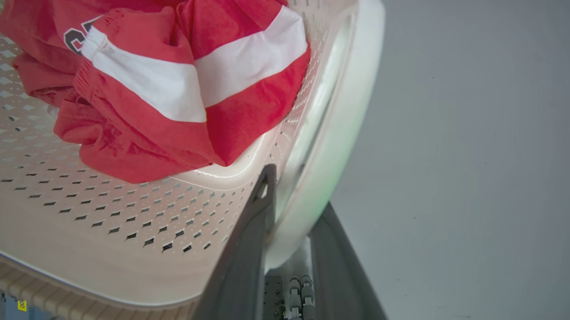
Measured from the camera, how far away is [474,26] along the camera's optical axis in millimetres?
401

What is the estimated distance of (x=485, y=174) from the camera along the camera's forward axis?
422 millimetres

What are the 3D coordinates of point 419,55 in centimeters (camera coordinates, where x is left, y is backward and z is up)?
(-26.2, -40.9, 19.7)

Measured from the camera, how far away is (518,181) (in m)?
0.418

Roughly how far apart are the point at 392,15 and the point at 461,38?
14.4 centimetres

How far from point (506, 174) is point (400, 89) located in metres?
0.283

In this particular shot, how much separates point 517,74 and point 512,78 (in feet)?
0.046

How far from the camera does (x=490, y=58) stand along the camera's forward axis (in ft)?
1.328

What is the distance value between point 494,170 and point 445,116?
6.04 inches

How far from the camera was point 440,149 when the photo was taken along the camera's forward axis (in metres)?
0.415

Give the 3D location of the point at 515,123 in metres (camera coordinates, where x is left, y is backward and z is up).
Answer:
(-0.469, -0.414, 0.069)

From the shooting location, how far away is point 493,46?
40.2 cm

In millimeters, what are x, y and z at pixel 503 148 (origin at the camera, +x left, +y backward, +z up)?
(-446, -418, 20)

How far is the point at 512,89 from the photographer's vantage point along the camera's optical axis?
40.8 cm

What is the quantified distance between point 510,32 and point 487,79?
10.6cm

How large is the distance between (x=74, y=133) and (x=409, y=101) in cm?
50.3

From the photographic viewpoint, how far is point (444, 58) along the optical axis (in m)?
0.408

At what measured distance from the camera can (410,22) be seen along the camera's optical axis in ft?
1.328
